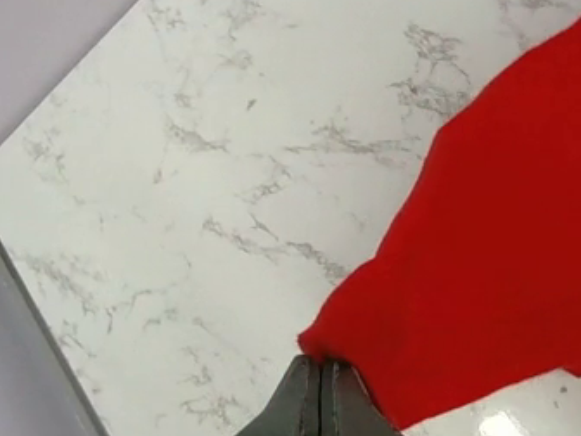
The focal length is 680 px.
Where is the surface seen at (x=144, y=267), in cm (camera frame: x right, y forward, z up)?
(-13.3, 62.7, -4.6)

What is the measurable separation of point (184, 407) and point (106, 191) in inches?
8.66

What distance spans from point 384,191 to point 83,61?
1.132ft

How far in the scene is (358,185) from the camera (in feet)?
1.826

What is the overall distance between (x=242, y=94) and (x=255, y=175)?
0.250ft

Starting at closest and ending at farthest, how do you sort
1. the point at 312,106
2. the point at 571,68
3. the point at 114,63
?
the point at 571,68, the point at 312,106, the point at 114,63

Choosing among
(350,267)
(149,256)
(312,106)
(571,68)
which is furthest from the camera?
(149,256)

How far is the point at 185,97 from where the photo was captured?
64.2 centimetres

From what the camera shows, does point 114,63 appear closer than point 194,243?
No

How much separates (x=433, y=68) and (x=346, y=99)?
0.075m

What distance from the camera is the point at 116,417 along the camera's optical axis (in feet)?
2.004

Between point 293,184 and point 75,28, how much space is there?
272 mm

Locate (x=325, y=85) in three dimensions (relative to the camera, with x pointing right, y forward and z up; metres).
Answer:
(0.031, 0.586, 0.111)

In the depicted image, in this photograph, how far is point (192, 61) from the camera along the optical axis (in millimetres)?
645

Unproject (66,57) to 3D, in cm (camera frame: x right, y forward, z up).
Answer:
(-22.0, 69.5, 15.6)

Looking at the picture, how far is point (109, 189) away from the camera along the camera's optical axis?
65.9 cm

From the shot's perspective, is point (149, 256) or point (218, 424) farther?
point (149, 256)

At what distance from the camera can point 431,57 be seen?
0.552 metres

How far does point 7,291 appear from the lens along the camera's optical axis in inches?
28.54

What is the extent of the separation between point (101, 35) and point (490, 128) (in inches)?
21.57

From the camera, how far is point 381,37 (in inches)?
22.54

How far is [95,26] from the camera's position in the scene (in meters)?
0.687

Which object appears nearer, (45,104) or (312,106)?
(312,106)
